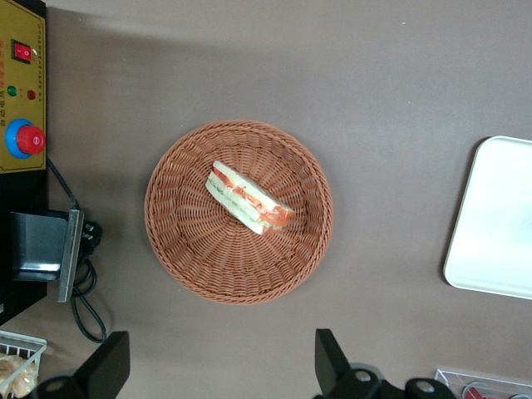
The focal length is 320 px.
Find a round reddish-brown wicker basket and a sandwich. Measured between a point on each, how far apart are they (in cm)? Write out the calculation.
Round reddish-brown wicker basket: at (179, 249), depth ≈ 53.6 cm
Sandwich: at (247, 197), depth ≈ 45.5 cm
Offset in the image plane ≈ 14.5 cm
Depth offset = 53.6 - 45.5 = 8.1 cm
Total distance = √(offset in the image plane² + depth offset²) = √(14.5² + 8.1²) = 16.6 cm
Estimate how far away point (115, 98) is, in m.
0.53
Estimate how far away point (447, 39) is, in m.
0.51
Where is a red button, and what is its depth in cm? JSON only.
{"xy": [21, 136], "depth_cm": 45.0}
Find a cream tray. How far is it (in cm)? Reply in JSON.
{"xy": [499, 225], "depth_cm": 54.7}
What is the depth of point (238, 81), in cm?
52.0
